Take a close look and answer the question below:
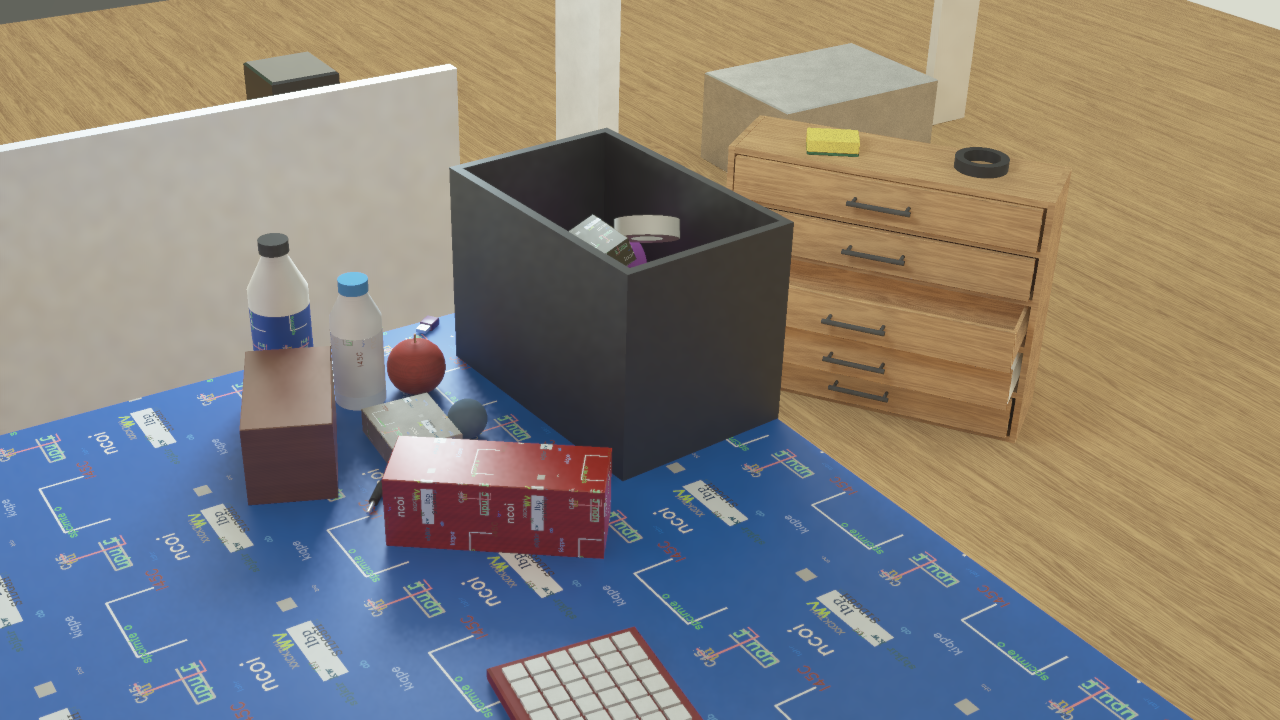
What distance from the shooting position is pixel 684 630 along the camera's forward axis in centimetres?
130.8

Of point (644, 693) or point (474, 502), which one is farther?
point (474, 502)

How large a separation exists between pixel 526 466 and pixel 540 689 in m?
0.236

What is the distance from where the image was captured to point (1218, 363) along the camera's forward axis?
3.622 metres

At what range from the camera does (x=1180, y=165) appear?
4.680m

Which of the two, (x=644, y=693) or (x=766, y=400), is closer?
(x=644, y=693)

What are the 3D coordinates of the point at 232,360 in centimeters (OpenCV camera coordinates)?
(-53.0, 0.1, 204.1)

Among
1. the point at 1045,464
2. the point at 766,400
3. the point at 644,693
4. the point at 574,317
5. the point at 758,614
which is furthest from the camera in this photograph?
the point at 1045,464

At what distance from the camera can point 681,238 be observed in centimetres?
163.6

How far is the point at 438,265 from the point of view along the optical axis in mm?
2160

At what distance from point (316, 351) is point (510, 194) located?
0.269 metres

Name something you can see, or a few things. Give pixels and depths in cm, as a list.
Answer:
- bottle (357,345): 156.3 cm

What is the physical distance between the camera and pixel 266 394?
146.3 cm

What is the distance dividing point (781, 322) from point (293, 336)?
486mm

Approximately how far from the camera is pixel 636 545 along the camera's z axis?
1.410 m

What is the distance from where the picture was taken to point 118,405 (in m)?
1.596

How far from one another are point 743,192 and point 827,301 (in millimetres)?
296

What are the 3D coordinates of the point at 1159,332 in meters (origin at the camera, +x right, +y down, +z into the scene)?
(1.241, -0.066, 3.748)
